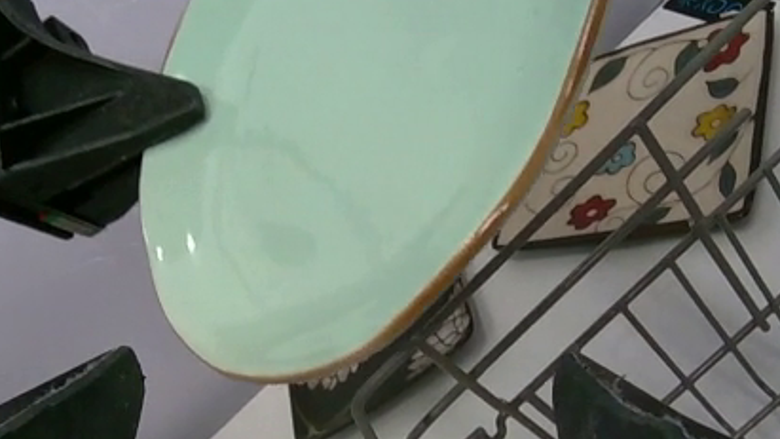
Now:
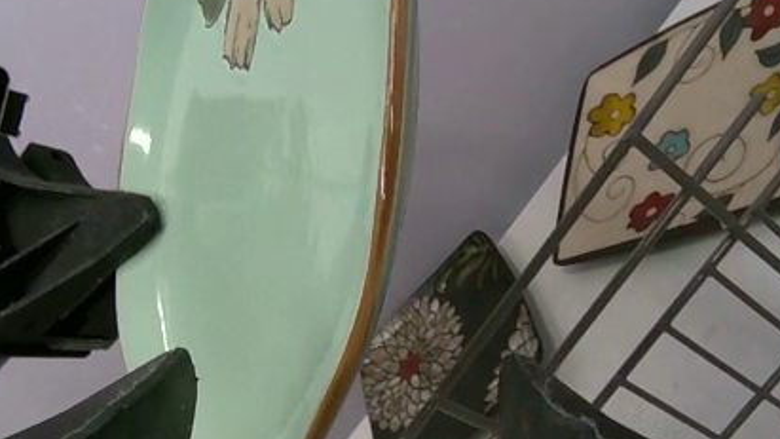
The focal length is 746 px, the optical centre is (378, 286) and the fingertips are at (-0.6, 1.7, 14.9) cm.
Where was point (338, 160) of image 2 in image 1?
[442, 81]
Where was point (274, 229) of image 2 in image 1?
[333, 143]
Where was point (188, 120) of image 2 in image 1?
[262, 21]
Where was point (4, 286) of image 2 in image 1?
[15, 143]
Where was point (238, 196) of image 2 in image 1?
[300, 103]
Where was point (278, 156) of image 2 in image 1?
[363, 68]
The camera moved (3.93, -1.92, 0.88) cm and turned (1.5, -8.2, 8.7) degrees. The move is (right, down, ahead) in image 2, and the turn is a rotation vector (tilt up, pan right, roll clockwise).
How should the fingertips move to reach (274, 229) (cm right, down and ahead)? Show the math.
In image 1: (333, 143)
Lens distortion: small
With the camera's turn undone = (333, 143) rotated by (-1.5, 8.2, -8.7) degrees = (420, 163)
Shift in x = 420 - 274 = 146 px
Pixels from centre = 420 - 378 = 42 px
Depth = (focal length * move right - pixels from centre * move ahead) / shift = (746 * 3.93 - 42 * 0.88) / 146 = (2931.78 - 36.96) / 146 = 2894.82 / 146 = 19.8 cm
Right of the camera = (x - centre x) * depth / focal length = (274 - 378) * 19.8 / 746 = -2.8 cm
Down from the camera = (y - centre y) * depth / focal length = (229 - 286) * 19.8 / 746 = -1.5 cm
Offset = (right, down, depth) - fingertips = (-2.8, -1.5, 19.8) - (-0.6, 1.7, 14.9) = (-2.2, -3.2, 4.9) cm
Between the fingers? no
